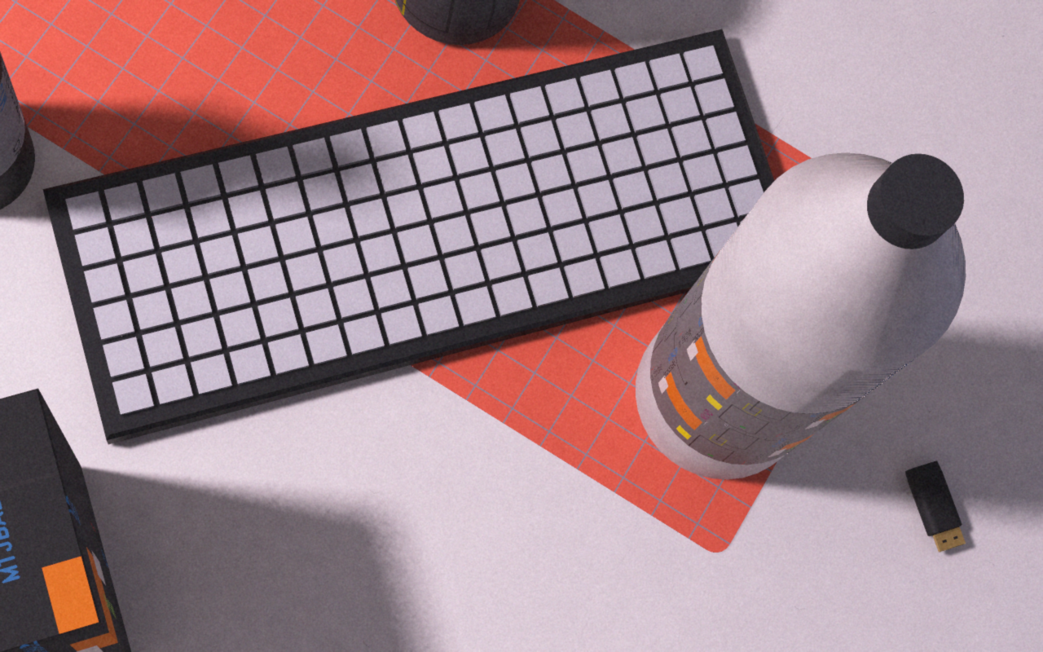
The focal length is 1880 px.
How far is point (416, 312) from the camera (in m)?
0.93
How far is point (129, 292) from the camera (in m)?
0.91
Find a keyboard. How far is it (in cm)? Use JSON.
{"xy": [404, 232], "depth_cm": 93.4}
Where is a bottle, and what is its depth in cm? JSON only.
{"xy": [805, 310], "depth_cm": 70.4}
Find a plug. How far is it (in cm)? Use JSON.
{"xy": [935, 505], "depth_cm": 93.9}
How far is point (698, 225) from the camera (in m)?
0.95
